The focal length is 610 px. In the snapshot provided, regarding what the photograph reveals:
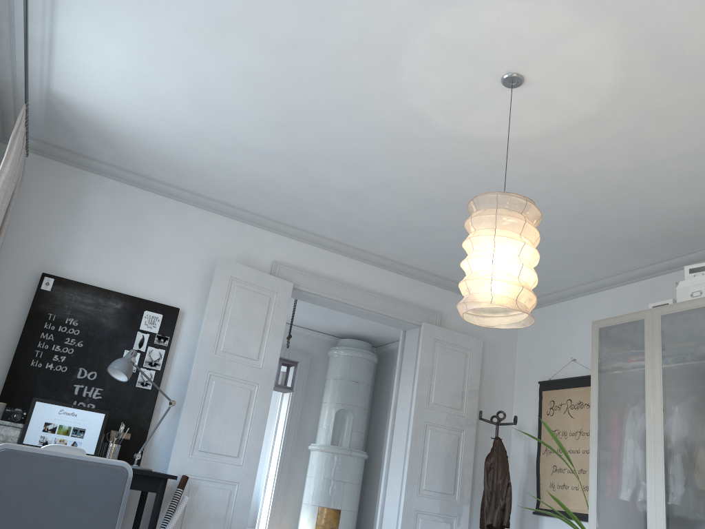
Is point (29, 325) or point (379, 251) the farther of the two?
point (379, 251)

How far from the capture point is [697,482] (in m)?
5.47

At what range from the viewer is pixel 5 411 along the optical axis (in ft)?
11.8

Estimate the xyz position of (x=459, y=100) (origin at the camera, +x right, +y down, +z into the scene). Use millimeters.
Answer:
(564, -920, 3215)

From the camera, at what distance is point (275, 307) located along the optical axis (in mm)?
4842

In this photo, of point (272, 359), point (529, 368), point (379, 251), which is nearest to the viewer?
point (272, 359)

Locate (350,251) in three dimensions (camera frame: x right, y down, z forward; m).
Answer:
(-0.02, -0.21, 5.31)

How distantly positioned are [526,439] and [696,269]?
2.30 meters

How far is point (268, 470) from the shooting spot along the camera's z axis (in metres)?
7.91

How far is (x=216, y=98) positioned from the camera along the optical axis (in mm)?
3526

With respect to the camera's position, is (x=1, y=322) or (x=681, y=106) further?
(x=1, y=322)

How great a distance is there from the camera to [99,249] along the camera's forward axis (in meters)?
4.42

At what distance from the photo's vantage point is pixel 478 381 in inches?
220

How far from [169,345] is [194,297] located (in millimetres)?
429

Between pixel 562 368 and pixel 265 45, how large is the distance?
3.77 m

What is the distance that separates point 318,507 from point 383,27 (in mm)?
5982

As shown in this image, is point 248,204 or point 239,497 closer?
point 239,497

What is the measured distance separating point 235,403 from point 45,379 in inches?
50.2

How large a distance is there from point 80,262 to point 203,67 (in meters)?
1.87

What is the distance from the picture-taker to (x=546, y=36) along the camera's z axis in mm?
2703

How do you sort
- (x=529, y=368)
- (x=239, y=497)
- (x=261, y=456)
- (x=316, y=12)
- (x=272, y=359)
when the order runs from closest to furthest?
1. (x=316, y=12)
2. (x=239, y=497)
3. (x=272, y=359)
4. (x=529, y=368)
5. (x=261, y=456)

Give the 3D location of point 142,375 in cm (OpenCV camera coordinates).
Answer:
(-148, 70, 430)

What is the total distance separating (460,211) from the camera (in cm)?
439
